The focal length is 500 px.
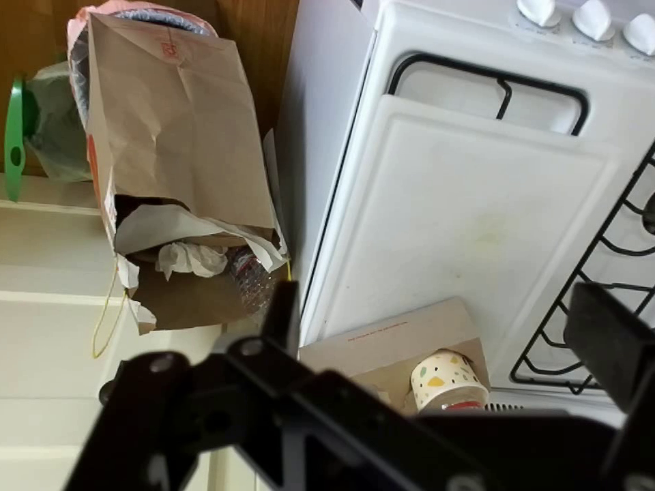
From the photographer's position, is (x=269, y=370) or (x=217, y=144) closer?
(x=269, y=370)

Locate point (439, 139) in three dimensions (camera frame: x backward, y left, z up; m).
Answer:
(-0.496, -0.111, 0.106)

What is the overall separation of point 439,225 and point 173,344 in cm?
52.6

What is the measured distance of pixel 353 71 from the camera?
0.495m

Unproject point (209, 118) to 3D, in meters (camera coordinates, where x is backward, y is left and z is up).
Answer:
(-0.715, 0.168, 0.180)

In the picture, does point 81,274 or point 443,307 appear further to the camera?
point 81,274

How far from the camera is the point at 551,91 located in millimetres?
490

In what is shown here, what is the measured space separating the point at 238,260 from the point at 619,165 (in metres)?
0.578

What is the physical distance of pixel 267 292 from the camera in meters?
0.817

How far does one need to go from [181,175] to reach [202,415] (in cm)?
57.0

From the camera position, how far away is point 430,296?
62.4cm

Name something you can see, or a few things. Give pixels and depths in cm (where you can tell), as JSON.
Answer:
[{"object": "cup", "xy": [441, 376], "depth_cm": 55.7}, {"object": "bottle", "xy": [462, 404]}, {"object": "paper bag", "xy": [184, 136], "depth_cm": 67.5}]

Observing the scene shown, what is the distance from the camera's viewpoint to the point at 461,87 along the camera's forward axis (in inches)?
18.77

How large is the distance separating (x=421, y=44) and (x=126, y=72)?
42.1 cm

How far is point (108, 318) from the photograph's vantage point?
1071 millimetres

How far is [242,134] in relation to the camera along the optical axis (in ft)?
2.440

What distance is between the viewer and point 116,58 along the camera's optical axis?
0.675 m

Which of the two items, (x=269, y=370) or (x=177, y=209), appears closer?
(x=269, y=370)
